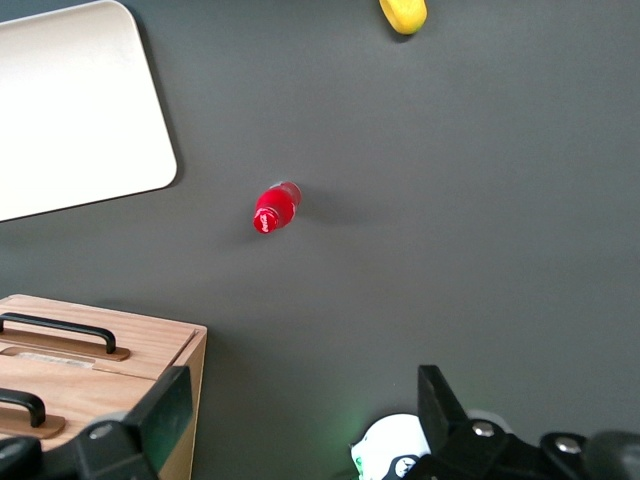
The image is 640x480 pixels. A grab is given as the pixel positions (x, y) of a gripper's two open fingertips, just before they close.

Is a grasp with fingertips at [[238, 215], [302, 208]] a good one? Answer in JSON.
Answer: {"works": true}

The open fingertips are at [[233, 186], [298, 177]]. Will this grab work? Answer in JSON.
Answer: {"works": false, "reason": "misses"}

